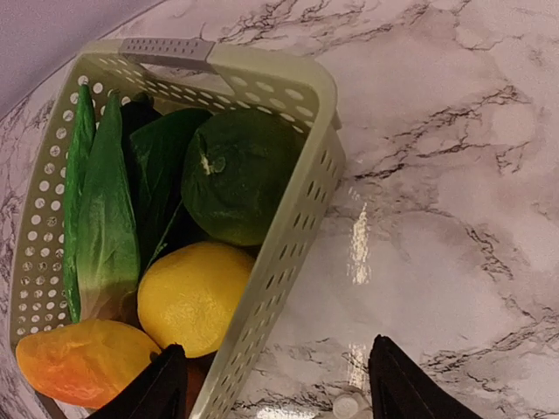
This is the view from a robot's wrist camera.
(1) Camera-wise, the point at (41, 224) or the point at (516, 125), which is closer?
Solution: the point at (516, 125)
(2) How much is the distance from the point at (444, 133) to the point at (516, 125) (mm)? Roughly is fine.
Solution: ~51 mm
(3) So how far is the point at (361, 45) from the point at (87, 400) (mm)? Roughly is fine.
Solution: ~281 mm
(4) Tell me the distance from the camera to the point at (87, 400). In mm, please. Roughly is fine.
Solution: ~124 mm
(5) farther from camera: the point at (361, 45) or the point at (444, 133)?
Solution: the point at (361, 45)
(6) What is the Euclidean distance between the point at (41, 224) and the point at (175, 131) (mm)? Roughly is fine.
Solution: ~159 mm
